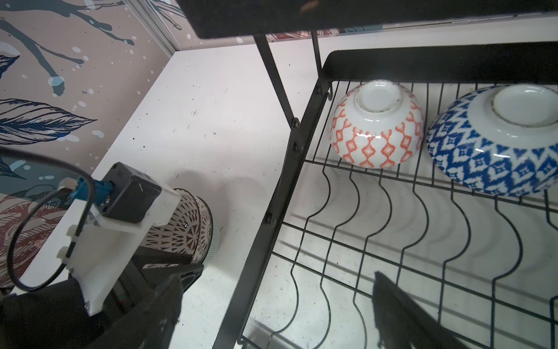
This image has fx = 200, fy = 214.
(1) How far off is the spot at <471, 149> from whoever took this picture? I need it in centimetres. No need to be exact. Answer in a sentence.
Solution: The camera sees the spot at <471, 149> at a depth of 19 centimetres.
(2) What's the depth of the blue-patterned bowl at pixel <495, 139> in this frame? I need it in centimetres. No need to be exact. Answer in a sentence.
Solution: The camera is separated from the blue-patterned bowl at pixel <495, 139> by 18 centimetres.
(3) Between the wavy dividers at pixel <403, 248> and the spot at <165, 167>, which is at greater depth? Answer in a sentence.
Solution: Of the wavy dividers at pixel <403, 248> and the spot at <165, 167>, the more remote from the camera is the spot at <165, 167>.
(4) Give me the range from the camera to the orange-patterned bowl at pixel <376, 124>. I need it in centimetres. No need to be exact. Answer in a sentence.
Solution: Measured from the camera, the orange-patterned bowl at pixel <376, 124> is 22 centimetres away.
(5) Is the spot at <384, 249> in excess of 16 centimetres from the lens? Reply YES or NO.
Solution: YES
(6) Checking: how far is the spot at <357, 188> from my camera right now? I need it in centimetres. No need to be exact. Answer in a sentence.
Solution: The range from the camera to the spot at <357, 188> is 26 centimetres.
